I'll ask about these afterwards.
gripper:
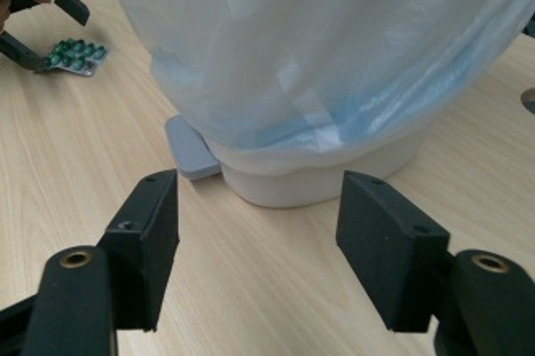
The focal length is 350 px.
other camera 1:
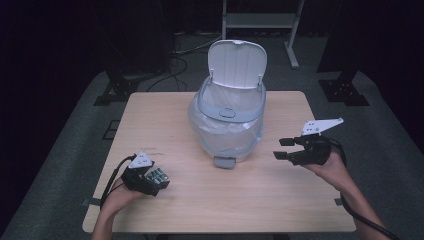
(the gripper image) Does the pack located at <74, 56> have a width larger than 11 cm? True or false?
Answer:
False.
